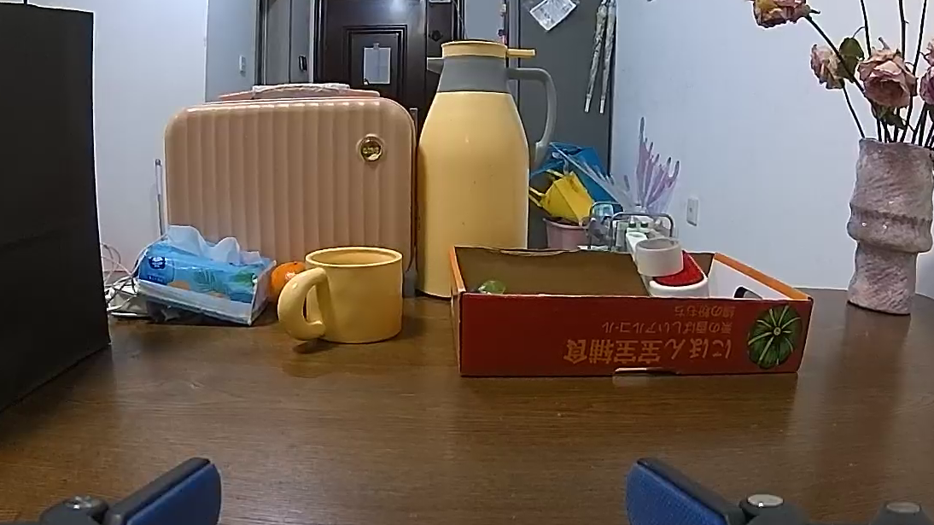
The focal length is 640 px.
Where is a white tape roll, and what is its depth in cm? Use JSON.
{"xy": [656, 252], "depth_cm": 54.4}
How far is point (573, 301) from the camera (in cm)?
50.2
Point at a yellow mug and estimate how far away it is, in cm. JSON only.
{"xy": [346, 293], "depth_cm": 58.9}
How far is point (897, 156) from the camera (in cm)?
66.9
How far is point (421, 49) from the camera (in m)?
4.69
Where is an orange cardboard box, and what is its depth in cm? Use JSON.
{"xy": [633, 338], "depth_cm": 51.2}
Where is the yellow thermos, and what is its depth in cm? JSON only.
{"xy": [475, 172], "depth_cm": 73.1}
